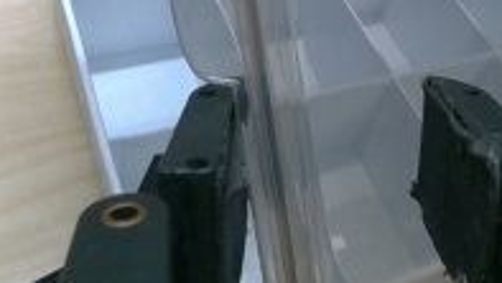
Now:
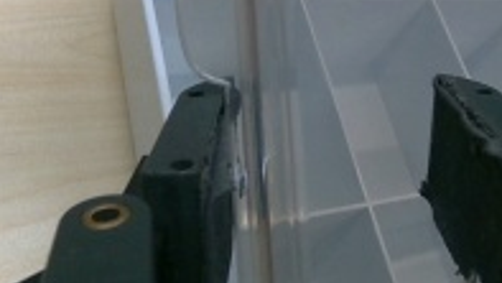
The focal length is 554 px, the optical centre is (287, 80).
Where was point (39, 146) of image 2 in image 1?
[3, 120]
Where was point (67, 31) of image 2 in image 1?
[19, 30]
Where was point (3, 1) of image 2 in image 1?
out of view
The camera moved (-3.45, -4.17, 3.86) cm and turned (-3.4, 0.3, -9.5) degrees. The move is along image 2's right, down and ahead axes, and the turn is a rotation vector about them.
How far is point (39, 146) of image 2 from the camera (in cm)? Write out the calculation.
In image 1: (3, 120)
Lens distortion: small
With the camera's turn undone = (3, 120) rotated by (3.4, -0.3, 9.5) degrees = (-1, 40)
Parallax in y = 40 - 146 = -106 px
Pixels from centre = 40 - 80 = -40 px
Depth = (focal length * move down - pixels from centre * move ahead) / parallax = (554 * (-4.17) - (-40) * 3.86) / (-106) = (-2310.18 - (-154.4)) / (-106) = -2155.78 / (-106) = 20.3 cm
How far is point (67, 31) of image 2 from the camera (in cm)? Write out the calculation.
In image 1: (19, 30)
Lens distortion: small
With the camera's turn undone = (19, 30) rotated by (3.4, -0.3, 9.5) degrees = (28, -48)
Parallax in y = -48 - 31 = -79 px
Pixels from centre = -48 - 80 = -128 px
Depth = (focal length * move down - pixels from centre * move ahead) / parallax = (554 * (-4.17) - (-128) * 3.86) / (-79) = (-2310.18 - (-494.08)) / (-79) = -1816.1 / (-79) = 23.0 cm
